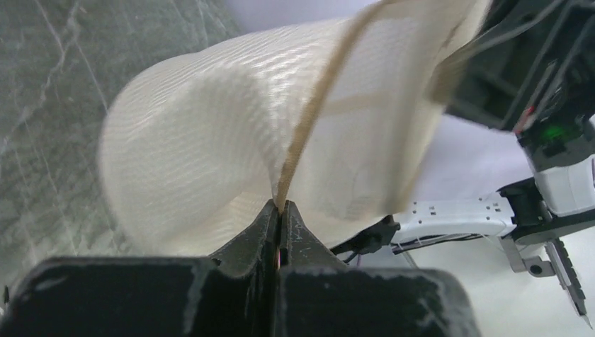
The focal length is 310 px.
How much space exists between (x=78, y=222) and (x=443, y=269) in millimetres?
1094

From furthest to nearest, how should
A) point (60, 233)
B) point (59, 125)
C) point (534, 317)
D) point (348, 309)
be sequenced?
point (534, 317) → point (59, 125) → point (60, 233) → point (348, 309)

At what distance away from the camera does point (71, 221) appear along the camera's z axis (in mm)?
283

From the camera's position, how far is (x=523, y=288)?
104.3 cm

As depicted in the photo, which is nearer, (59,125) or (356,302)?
(356,302)

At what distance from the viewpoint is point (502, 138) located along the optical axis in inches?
26.03

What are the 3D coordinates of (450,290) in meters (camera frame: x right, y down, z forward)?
(0.016, 0.013, 0.032)

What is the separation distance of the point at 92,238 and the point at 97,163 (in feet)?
0.266

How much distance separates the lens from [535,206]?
0.486 m

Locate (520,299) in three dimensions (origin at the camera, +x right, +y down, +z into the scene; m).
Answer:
(0.781, 0.460, 1.062)

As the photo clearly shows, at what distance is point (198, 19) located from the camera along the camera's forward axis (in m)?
0.569

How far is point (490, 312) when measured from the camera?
43.95 inches

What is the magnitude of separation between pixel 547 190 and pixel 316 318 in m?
0.502

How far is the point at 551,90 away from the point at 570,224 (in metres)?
0.365

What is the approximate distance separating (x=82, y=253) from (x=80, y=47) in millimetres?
245

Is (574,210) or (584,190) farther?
(574,210)

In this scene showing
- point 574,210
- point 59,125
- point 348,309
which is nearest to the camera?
point 348,309

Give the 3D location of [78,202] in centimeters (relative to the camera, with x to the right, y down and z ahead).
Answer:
(-21.4, 3.4, 29.4)

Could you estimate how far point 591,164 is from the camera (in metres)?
0.359

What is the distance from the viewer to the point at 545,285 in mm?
1019

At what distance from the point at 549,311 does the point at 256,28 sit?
1.311 metres

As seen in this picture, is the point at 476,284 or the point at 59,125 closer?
the point at 59,125

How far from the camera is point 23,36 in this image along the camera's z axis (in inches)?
12.38
